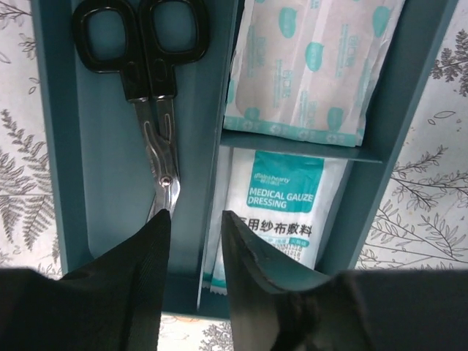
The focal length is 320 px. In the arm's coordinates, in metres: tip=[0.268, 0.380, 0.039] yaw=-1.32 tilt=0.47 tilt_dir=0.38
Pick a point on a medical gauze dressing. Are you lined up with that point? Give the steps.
Medical gauze dressing: pixel (284, 186)
Going straight down, the gripper lands at: (200, 188)
Gap right in the picture ~ 0.044 m
Gap up in the picture ~ 0.006 m
Picture right, in the arm's axes = (cos(yaw), sin(yaw)) = (cos(-1.32), sin(-1.32)) = (0.248, -0.969)
Picture up, in the arm's axes = (-sin(yaw), cos(yaw)) = (0.969, 0.248)
Move = gap right * picture right + gap up * picture up = 0.044 * (0.248, -0.969) + 0.006 * (0.969, 0.248) = (0.017, -0.041) m
New position = tip + move = (0.268, 0.380) + (0.017, -0.041) = (0.285, 0.339) m
Distance to move = sqrt(0.017**2 + (-0.041)**2) = 0.044 m
Lined up (within 0.02 m)? 0.044 >= 0.02, so no
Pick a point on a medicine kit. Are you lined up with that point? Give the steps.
Medicine kit: pixel (266, 110)
Going straight down, the gripper lands at: (200, 188)
Gap right in the picture ~ 0.033 m
Gap up in the picture ~ 0.046 m
Picture right, in the arm's axes = (cos(yaw), sin(yaw)) = (cos(-1.32), sin(-1.32)) = (0.248, -0.969)
Picture up, in the arm's axes = (-sin(yaw), cos(yaw)) = (0.969, 0.248)
Move = gap right * picture right + gap up * picture up = 0.033 * (0.248, -0.969) + 0.046 * (0.969, 0.248) = (0.053, -0.021) m
New position = tip + move = (0.268, 0.380) + (0.053, -0.021) = (0.321, 0.359) m
Distance to move = sqrt(0.053**2 + (-0.021)**2) = 0.057 m
Lined up (within 0.02 m)? 0.057 >= 0.02, so no
